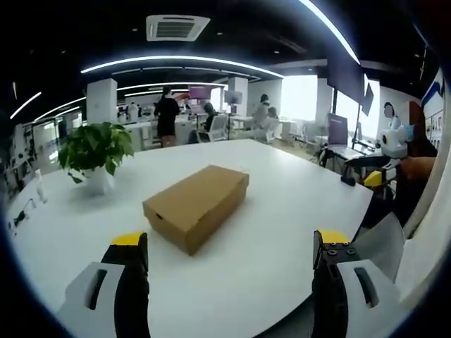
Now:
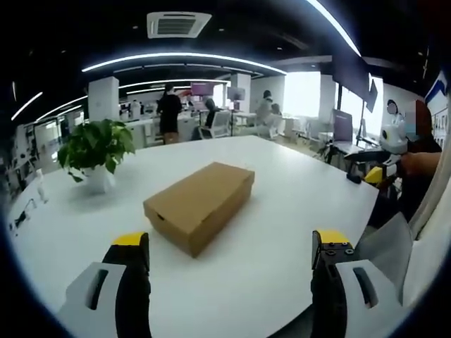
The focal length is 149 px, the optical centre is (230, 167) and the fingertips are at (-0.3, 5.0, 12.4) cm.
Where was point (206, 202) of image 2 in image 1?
[203, 202]
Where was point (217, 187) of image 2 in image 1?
[213, 189]
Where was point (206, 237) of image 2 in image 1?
[201, 237]
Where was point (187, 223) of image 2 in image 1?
[185, 221]
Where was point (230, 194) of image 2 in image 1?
[226, 195]
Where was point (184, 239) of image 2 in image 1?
[181, 238]
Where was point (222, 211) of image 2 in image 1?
[217, 211]
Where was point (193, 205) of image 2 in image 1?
[190, 205]
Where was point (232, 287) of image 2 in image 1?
[228, 284]
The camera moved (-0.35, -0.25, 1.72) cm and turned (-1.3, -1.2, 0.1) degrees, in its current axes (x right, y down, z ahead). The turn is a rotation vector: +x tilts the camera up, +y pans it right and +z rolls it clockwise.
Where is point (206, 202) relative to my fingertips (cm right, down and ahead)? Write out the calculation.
In image 1: (203, 202)
Lens distortion: small
With the camera's turn undone = (203, 202) rotated by (1.3, 1.2, -0.1) degrees = (206, 198)
Parallax in y = 198 - 202 = -4 px, too small to triangulate
Depth by eye ≈ 32.2 cm
Right of the camera ≈ -5.3 cm
Down from the camera ≈ 7.7 cm
Offset = (right, down, depth) - fingertips = (-5.3, 7.7, 32.2) - (-0.3, 5.0, 12.4) = (-5.0, 2.7, 19.8) cm
Between the fingers? no
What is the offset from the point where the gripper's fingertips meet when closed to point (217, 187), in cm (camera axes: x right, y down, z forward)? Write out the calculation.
In image 1: (213, 189)
Lens distortion: small
With the camera's turn undone = (213, 189) rotated by (1.3, 1.2, -0.1) degrees = (216, 186)
Parallax in x = 216 - 217 = -1 px, too small to triangulate
Depth by eye ≈ 37.8 cm
Right of the camera = (x - centre x) · depth / focal length = (217 - 230) · 37.8 / 149 = -3.3 cm
Down from the camera = (y - centre y) · depth / focal length = (187 - 167) · 37.8 / 149 = 5.1 cm
Offset = (right, down, depth) - fingertips = (-3.3, 5.1, 37.8) - (-0.3, 5.0, 12.4) = (-3.0, 0.1, 25.4) cm
Between the fingers? no
